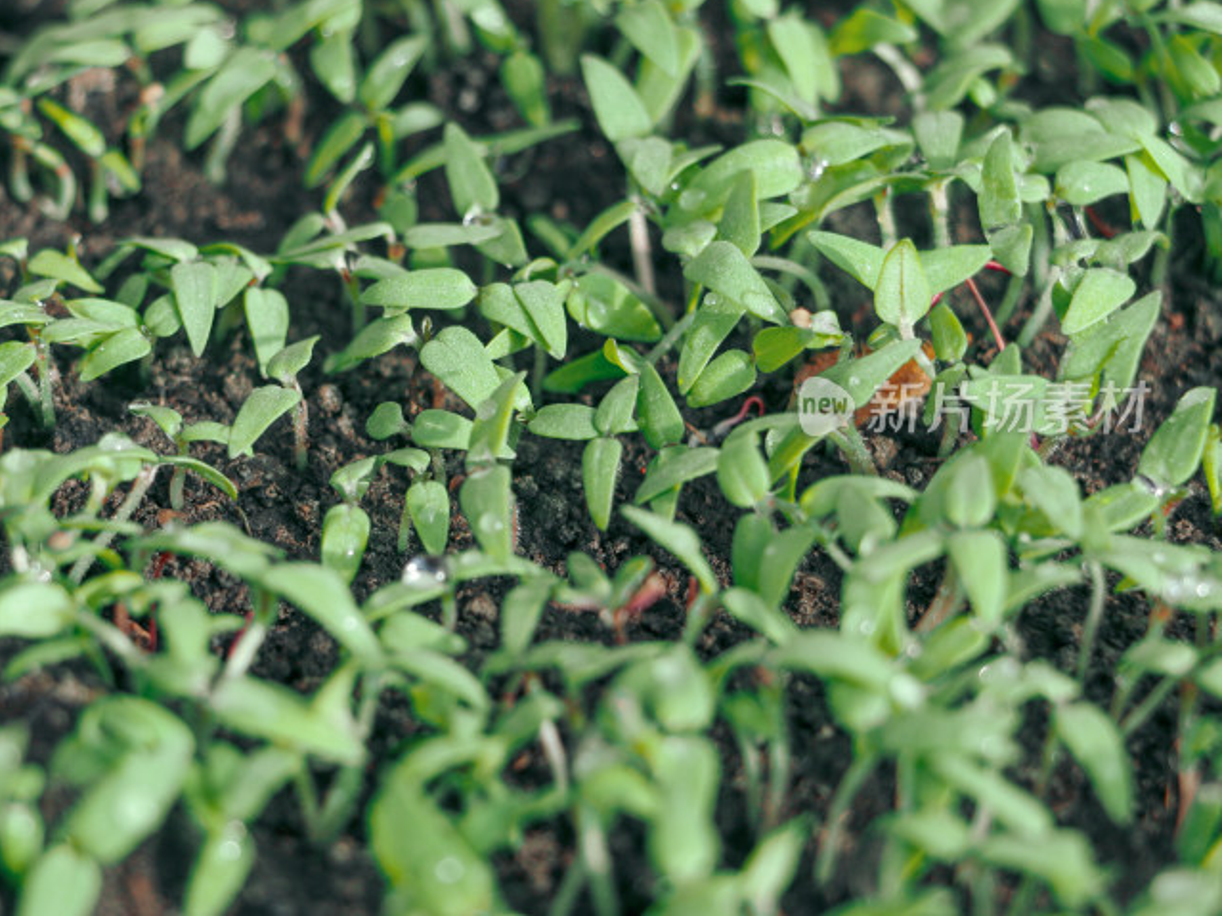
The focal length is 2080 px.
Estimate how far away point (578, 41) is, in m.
0.334
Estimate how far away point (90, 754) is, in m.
0.223
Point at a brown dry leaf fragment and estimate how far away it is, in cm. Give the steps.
Location: (890, 391)
Edge pixels: (798, 371), (928, 389)
Apparent span = √((928 - 798)² + (389 - 371)²) = 131 px
Physical span ≈ 1.8 cm
Depth = focal length × physical span / apparent span = 2080 × 1.8 / 131 = 28.6 cm
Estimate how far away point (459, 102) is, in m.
0.333
